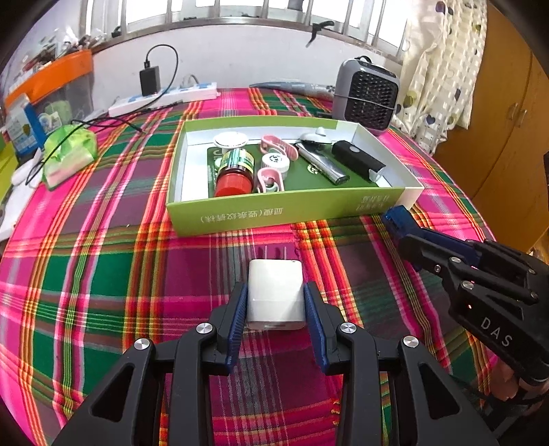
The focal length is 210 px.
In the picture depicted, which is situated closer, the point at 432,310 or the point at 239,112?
the point at 432,310

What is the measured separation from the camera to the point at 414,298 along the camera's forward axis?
13.8 centimetres

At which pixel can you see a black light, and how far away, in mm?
(359, 163), 218 mm

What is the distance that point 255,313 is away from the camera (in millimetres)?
104

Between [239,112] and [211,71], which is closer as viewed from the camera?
[239,112]

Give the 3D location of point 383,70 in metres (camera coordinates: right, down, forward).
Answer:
(0.179, -0.267, 0.234)

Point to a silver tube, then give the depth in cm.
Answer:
(323, 165), 21.4 cm

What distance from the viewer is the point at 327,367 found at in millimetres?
65

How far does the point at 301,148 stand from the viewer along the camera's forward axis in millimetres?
230

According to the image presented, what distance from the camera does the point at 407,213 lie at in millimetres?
141

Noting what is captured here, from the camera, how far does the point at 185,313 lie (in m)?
0.12

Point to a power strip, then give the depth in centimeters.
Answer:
(165, 100), 33.2 centimeters

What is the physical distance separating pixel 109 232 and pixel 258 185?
5.44 inches

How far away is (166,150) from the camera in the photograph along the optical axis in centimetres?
22.3

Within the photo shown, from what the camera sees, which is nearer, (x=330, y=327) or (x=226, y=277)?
(x=330, y=327)

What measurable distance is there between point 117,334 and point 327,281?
150 mm

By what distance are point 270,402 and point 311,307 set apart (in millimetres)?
62

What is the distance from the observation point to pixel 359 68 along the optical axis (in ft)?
0.76

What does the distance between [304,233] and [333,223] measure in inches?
1.16

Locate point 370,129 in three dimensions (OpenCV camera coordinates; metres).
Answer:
(0.169, -0.182, 0.309)

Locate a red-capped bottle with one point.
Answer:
[235, 172]

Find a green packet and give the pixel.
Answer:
(69, 154)

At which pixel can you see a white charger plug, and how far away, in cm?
[276, 295], 11.0 cm
